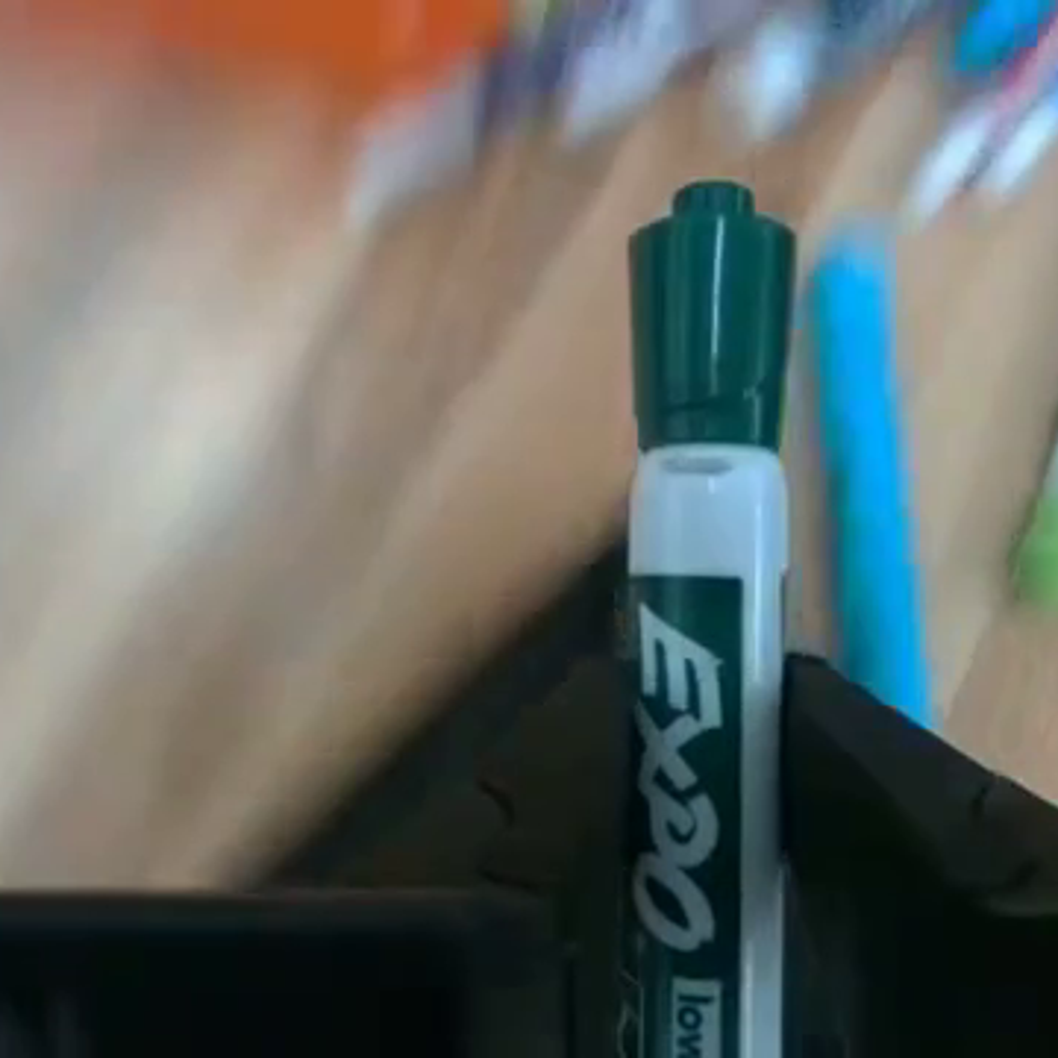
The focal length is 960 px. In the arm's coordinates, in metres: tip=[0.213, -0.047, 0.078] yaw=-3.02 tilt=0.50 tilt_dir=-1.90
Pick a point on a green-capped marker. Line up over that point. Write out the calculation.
Green-capped marker: pixel (703, 559)
Going straight down, the gripper lands at: (708, 703)
Gap right in the image ≈ -0.006 m
Gap up in the image ≈ 0.015 m
Image right, in the arm's axes = (cos(yaw), sin(yaw)) = (cos(-3.02), sin(-3.02)) = (-0.993, -0.121)
Image up, in the arm's axes = (-sin(yaw), cos(yaw)) = (0.121, -0.993)
Move = gap right × image right + gap up × image up = -0.006 × (-0.993, -0.121) + 0.015 × (0.121, -0.993) = (0.008, -0.014) m
Goal = tip + move = (0.213, -0.047) + (0.008, -0.014) = (0.221, -0.061) m
Distance to move = √(0.008² + (-0.014)²) = 0.016 m
Lined up before the move (within 0.02 m)? 0.016 < 0.02, so yes
